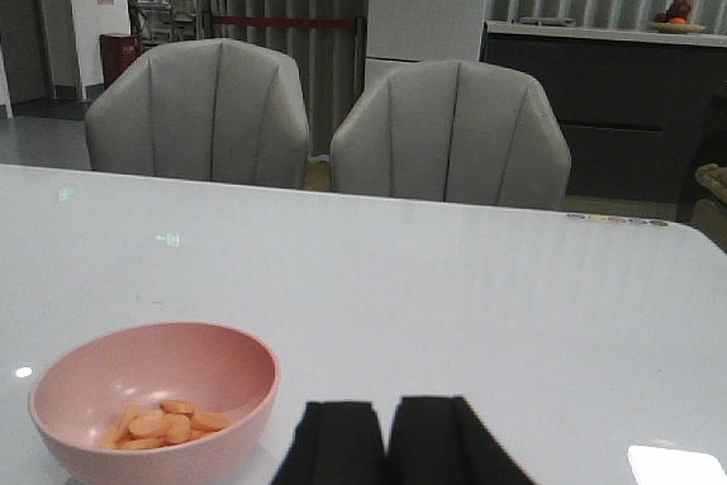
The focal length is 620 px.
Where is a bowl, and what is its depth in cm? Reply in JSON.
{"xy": [215, 366], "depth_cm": 42.0}
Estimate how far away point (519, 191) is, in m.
1.253
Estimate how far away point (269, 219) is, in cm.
79.8
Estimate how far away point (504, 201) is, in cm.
128.2
